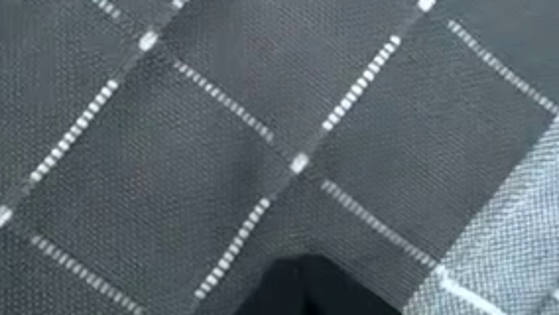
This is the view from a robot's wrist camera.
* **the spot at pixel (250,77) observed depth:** 110 millimetres
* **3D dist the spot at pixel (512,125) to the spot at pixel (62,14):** 82 millimetres
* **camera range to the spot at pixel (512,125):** 119 millimetres
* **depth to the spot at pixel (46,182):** 101 millimetres
